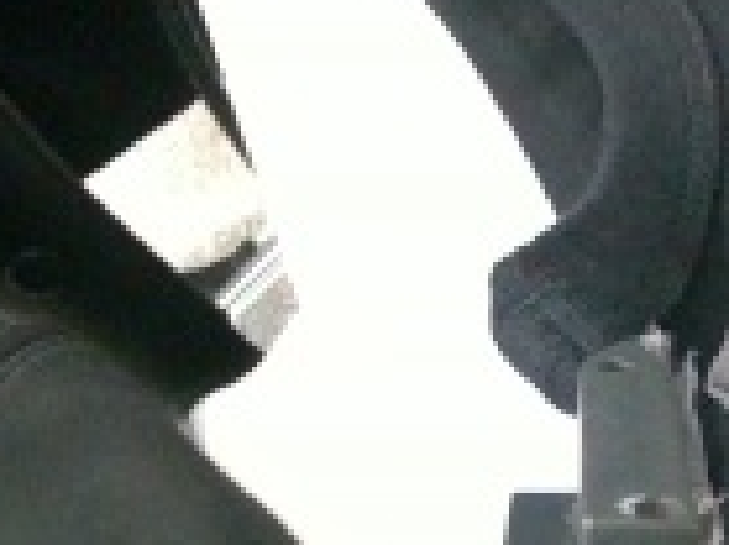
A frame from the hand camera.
Find the difference in distance from the camera, the surface at (70, 505) versus the surface at (652, 463). In centimeters, please. Reply in plain English.
Answer: Along the optical axis, the surface at (70, 505) is offset behind the surface at (652, 463) by 21.8 cm.
Is the surface at (180, 296) nearer to the camera than the surface at (359, 60), or the other way round? Reply in plain English.
Answer: Of the two, the surface at (359, 60) and the surface at (180, 296), the one nearest the camera is the surface at (359, 60).
Now find how far the surface at (359, 60) is from the surface at (180, 296). In centimeters, please. Reply in plain English.
Answer: A string stretched from the surface at (180, 296) to the surface at (359, 60) would measure 28.8 cm.
depth from camera for the surface at (301, 117)
In centimeters, please. Reply in plain English.
Answer: The z-distance from the camera to the surface at (301, 117) is 27.9 cm.
Camera distance of the surface at (479, 327) (centimeters)? Reply in plain English.
Answer: The estimated depth of the surface at (479, 327) from the camera is 20.6 cm.
What's the as-the-crow-flies distance from the surface at (479, 327) to the surface at (70, 505) (centimeters)? Reply in plain English.
Answer: Going straight from the surface at (479, 327) to the surface at (70, 505) covers 14.1 cm.
What's the spatial distance between the surface at (228, 238) and the surface at (301, 117) (centimeters)? Reply in plain English.
Answer: Between the surface at (228, 238) and the surface at (301, 117), the distance is 105.0 cm.
